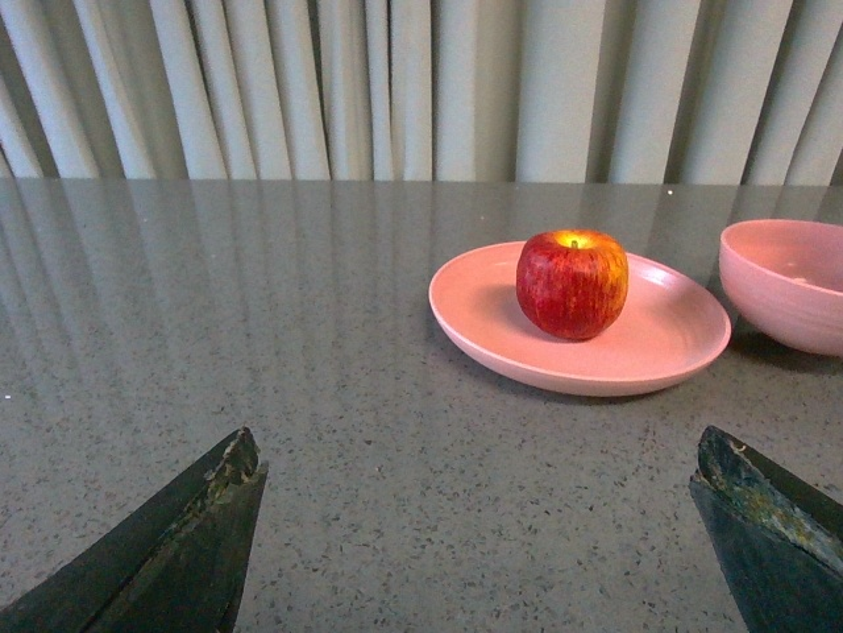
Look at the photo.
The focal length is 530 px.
The off-center distance of the plate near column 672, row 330 from the gripper centerline is 16.1cm right.
Distance from the fingertips to the deep pink bowl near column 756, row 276: 28.3cm.
Centering the tool tip on the apple calls for a sideways translation of 8.1cm right.
From where the picture was taken, the plate is about 35.3cm away.
